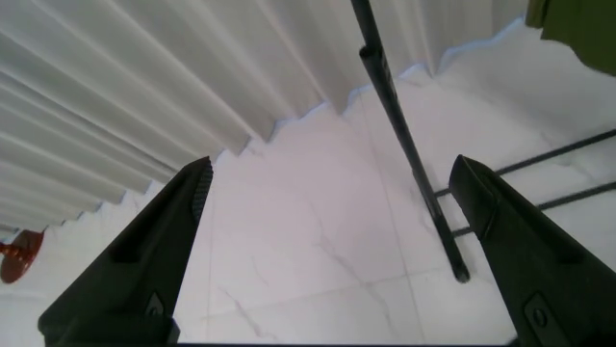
Identify the one closer to the camera: the spot at pixel (584, 222) or the spot at pixel (236, 310).
The spot at pixel (584, 222)
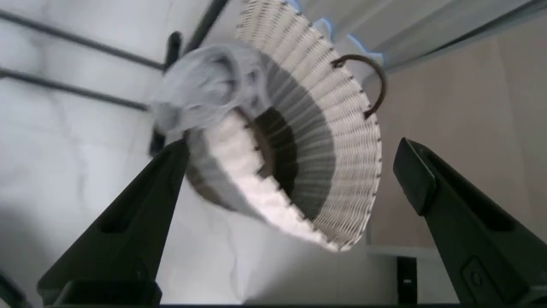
Identify the one closer to the camera: the spot at pixel (320, 50) or the spot at pixel (114, 63).
The spot at pixel (320, 50)
